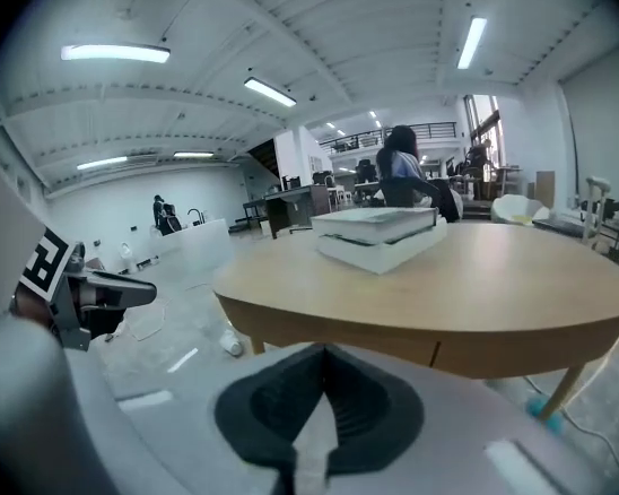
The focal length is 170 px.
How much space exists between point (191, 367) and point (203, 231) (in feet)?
6.342

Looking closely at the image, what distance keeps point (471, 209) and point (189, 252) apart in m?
4.719

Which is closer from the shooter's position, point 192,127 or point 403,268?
point 403,268

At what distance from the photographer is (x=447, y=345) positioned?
0.383 ft

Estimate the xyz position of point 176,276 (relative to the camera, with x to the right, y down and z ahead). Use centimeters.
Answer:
(-188.0, 37.5, 209.0)

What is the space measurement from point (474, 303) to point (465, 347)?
5.0 centimetres

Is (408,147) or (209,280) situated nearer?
(408,147)

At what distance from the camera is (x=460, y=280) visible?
0.173 m

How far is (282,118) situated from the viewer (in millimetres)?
3953

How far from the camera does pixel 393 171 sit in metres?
1.109

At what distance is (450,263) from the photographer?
21.9 centimetres

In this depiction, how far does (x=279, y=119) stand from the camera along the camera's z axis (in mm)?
3974

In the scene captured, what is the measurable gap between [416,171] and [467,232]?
35.80 inches

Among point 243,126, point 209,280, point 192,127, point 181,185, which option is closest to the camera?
point 209,280

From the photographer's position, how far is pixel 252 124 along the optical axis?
12.989 feet

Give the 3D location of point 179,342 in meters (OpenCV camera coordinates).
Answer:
(-0.787, 0.545, 0.799)

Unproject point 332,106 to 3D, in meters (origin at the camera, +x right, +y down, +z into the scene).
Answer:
(0.469, -3.288, 3.362)

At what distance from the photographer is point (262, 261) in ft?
1.346

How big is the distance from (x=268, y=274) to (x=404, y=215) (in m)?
0.269

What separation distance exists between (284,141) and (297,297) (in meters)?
5.588

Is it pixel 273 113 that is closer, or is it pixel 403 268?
pixel 403 268

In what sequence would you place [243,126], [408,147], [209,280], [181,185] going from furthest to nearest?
[181,185] → [243,126] → [209,280] → [408,147]

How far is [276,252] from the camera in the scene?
1.537ft
